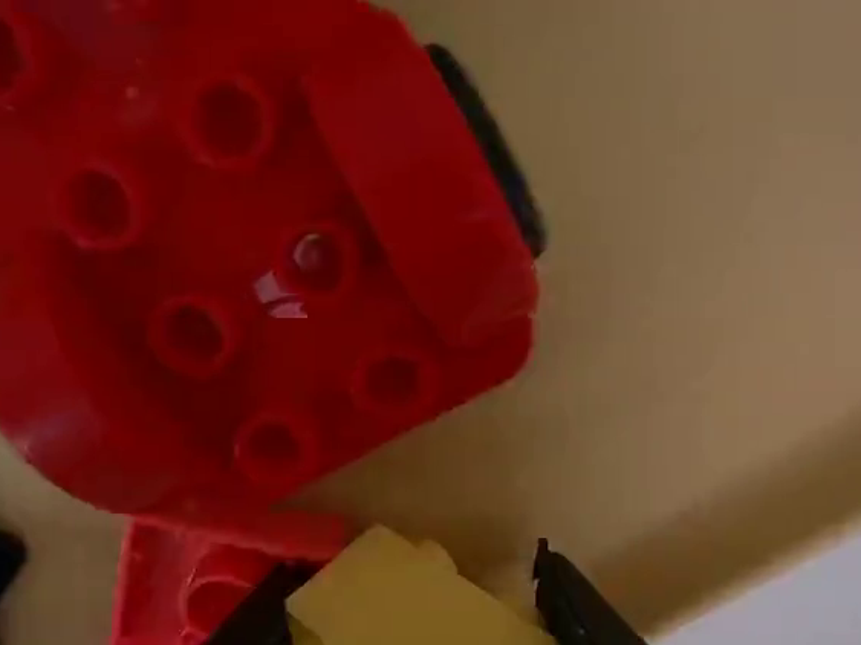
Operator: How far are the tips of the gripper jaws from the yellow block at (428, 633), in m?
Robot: about 0.022 metres
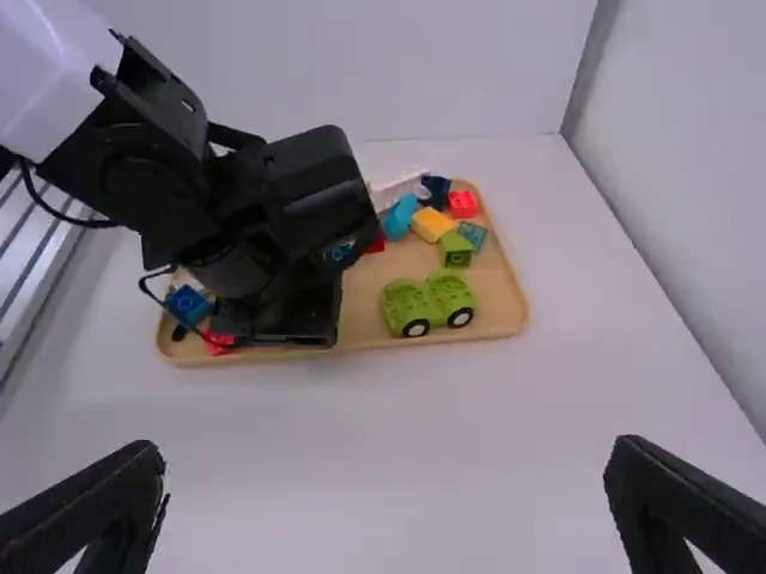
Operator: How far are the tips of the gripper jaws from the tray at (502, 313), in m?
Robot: about 0.422 metres
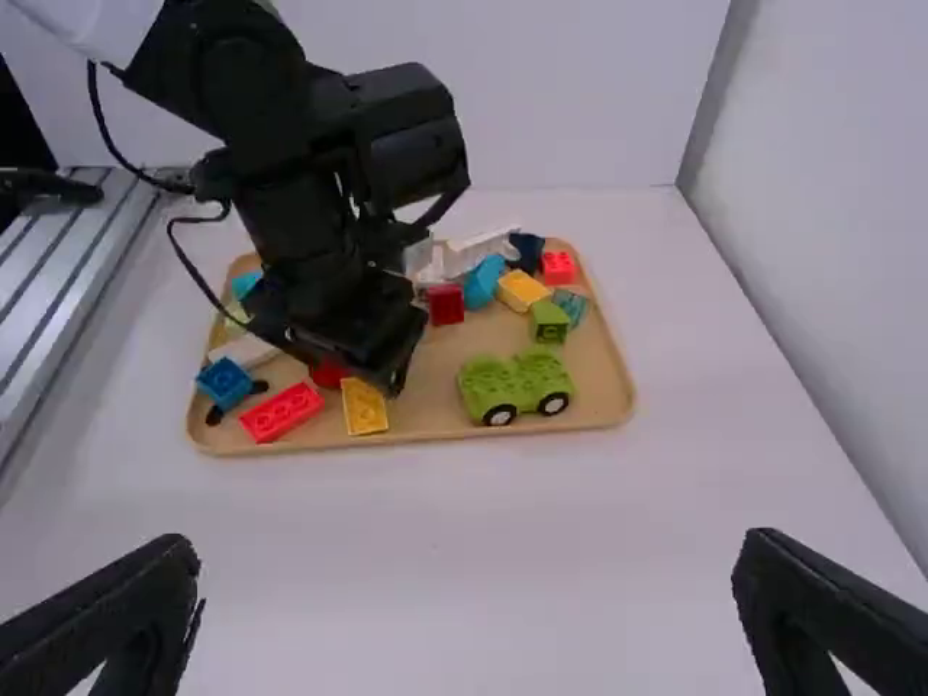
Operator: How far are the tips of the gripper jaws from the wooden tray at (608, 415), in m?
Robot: about 0.415 metres
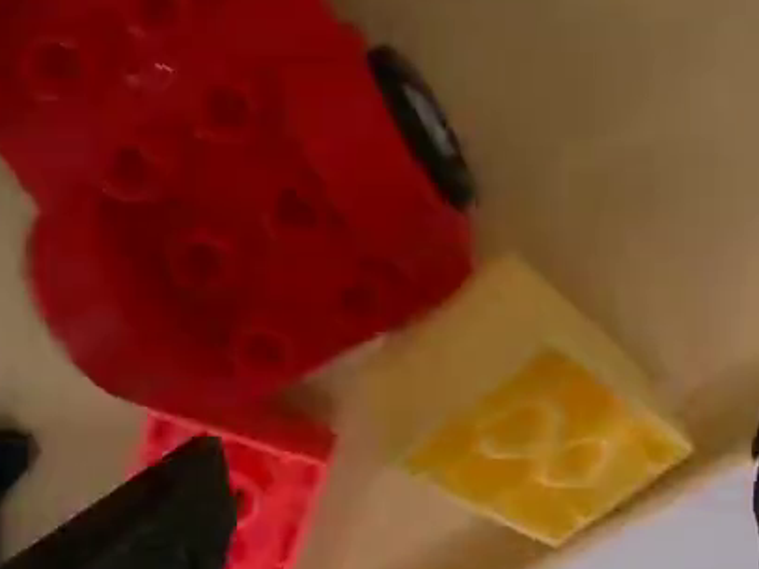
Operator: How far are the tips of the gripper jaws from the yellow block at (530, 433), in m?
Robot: about 0.019 metres
